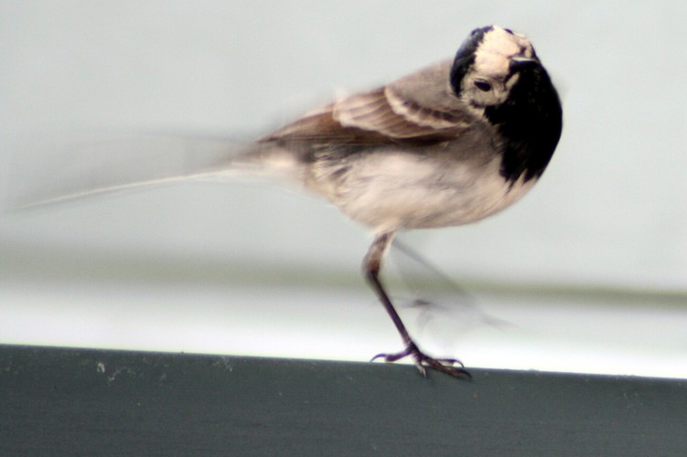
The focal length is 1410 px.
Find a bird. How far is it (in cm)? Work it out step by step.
Position in the image: (366, 154)
Opposite edges: (18, 195), (558, 135)
Apparent size = √((558 - 18)² + (195 - 135)²) = 543 px
Physical size ≈ 16.2 cm
Depth = focal length × physical size / apparent size = 1410 × 16.2 / 543 = 42.1 cm
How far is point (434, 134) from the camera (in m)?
0.417
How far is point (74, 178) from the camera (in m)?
0.404
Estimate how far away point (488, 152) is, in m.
0.413
